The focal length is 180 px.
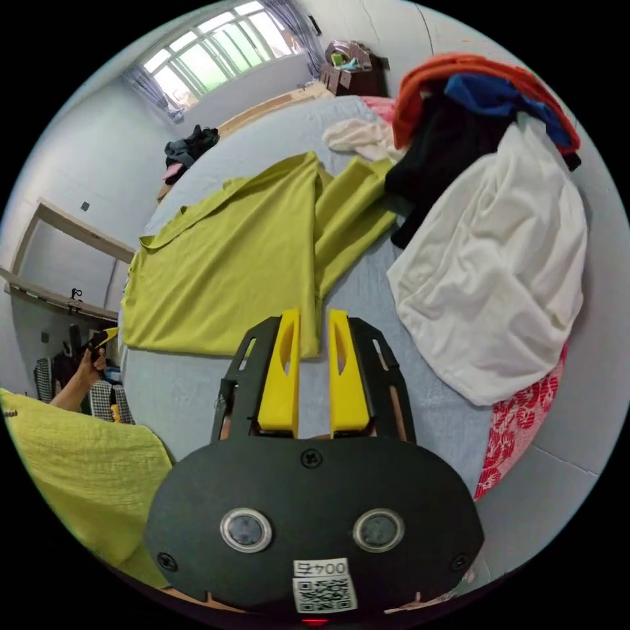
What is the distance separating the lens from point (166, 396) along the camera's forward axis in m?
0.289

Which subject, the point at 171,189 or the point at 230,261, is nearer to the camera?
the point at 230,261

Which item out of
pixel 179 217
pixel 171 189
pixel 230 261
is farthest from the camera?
pixel 171 189

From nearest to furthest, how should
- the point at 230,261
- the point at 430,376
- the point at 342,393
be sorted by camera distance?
the point at 342,393 < the point at 430,376 < the point at 230,261

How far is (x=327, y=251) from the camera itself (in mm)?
220

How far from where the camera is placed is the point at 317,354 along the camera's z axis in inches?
8.09

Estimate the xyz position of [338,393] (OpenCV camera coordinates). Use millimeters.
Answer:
(9, 29, 70)

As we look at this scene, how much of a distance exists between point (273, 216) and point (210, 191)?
12.61 inches

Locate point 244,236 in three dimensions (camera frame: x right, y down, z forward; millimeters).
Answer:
(-121, -142, 283)

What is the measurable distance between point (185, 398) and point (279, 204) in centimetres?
38.3

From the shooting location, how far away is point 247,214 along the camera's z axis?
29.7 centimetres

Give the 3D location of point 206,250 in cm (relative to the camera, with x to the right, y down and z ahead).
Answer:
(-21.9, -14.0, 31.8)

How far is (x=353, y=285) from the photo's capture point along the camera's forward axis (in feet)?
0.698

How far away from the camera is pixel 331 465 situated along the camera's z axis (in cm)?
4.3

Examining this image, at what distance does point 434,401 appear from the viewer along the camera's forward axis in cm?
16.0

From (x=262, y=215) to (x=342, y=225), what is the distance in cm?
15.5

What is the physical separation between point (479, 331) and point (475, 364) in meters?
0.034

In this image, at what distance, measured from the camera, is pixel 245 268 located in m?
0.269

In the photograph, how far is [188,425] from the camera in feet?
0.851

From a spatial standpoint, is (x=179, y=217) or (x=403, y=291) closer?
(x=403, y=291)

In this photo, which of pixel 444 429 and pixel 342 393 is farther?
pixel 444 429

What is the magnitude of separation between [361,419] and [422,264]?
154 mm

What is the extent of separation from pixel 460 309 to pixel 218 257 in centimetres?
35.7
